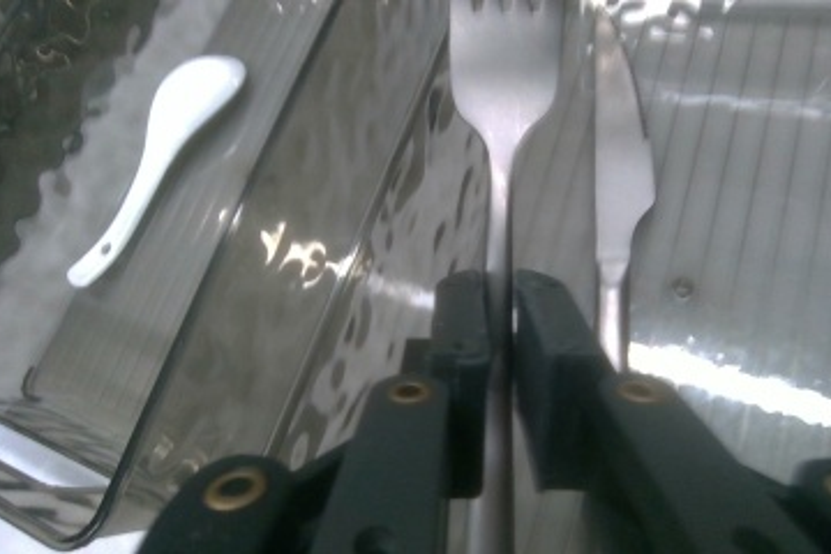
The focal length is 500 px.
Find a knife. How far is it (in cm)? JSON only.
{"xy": [624, 155], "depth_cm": 18.8}
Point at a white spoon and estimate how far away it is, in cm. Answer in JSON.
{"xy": [199, 86], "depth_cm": 24.0}
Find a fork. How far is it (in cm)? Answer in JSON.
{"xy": [504, 31], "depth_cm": 11.9}
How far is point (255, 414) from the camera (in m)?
0.154
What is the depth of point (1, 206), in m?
0.207
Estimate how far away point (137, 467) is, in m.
0.116
